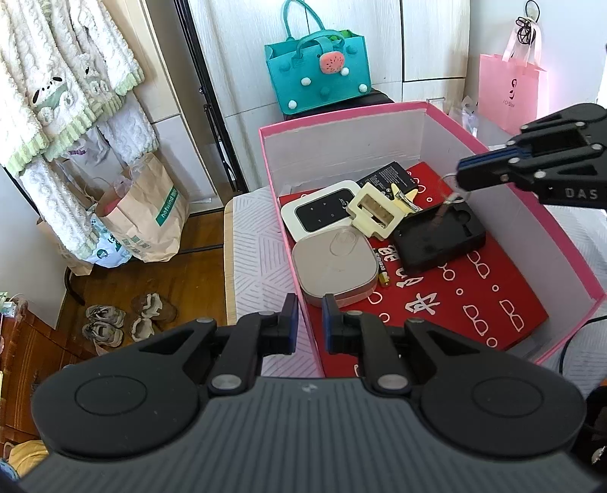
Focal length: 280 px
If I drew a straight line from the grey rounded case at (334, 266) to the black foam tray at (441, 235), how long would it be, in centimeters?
approximately 11.0 cm

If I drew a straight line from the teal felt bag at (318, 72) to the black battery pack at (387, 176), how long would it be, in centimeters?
approximately 56.2 cm

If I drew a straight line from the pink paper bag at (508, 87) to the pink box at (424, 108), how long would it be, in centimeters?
approximately 78.9 cm

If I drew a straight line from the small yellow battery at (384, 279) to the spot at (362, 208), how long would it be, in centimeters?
approximately 7.9 cm

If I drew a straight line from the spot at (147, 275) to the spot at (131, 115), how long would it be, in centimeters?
approximately 72.7 cm

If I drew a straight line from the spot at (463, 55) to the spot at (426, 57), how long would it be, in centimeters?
approximately 21.4 cm

